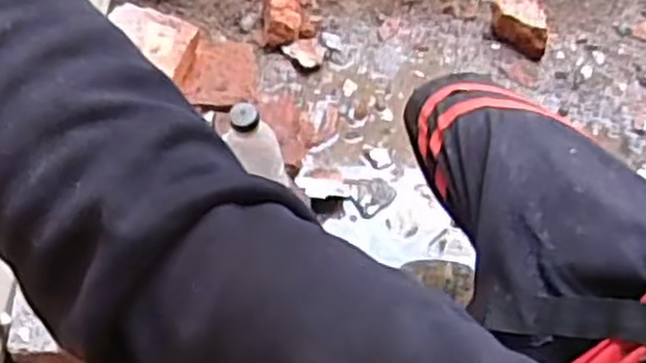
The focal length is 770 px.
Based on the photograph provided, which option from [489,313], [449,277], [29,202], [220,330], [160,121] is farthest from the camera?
[449,277]

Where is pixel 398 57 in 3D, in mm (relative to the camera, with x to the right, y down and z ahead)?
(106, -177, 1086)

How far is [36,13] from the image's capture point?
23.5 cm

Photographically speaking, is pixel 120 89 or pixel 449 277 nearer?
pixel 120 89

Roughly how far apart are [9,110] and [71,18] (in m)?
0.042

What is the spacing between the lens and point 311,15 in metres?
1.117

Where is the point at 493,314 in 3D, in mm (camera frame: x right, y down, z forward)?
(138, 107, 637)

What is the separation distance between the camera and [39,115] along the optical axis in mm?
219

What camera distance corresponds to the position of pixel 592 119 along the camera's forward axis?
3.320 ft

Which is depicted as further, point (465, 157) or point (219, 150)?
point (465, 157)

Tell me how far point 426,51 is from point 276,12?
0.722 ft

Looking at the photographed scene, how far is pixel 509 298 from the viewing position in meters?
0.634

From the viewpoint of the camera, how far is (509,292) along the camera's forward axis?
25.11 inches

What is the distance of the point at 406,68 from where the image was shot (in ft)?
3.522

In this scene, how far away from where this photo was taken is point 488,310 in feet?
2.105

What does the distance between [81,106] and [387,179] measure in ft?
2.462

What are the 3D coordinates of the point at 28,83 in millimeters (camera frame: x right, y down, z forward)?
(-87, -29, 223)

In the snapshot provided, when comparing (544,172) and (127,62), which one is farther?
(544,172)

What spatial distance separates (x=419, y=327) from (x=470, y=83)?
58.2cm

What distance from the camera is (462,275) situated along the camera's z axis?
0.904 metres

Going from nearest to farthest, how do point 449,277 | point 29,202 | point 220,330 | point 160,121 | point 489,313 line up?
1. point 220,330
2. point 29,202
3. point 160,121
4. point 489,313
5. point 449,277

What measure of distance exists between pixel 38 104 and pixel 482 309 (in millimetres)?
492

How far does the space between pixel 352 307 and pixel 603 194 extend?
0.487 m
